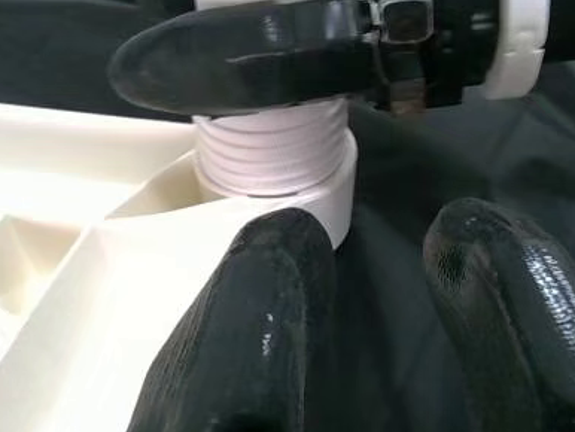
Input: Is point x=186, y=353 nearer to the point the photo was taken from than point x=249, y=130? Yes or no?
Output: yes
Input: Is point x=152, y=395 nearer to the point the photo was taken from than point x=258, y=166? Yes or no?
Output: yes
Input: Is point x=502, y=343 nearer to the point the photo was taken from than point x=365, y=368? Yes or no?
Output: yes
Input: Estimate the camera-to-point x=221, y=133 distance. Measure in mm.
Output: approximately 169mm
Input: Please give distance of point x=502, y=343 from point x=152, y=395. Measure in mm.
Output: approximately 38mm
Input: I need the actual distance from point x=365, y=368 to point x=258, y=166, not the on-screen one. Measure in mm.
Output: approximately 66mm
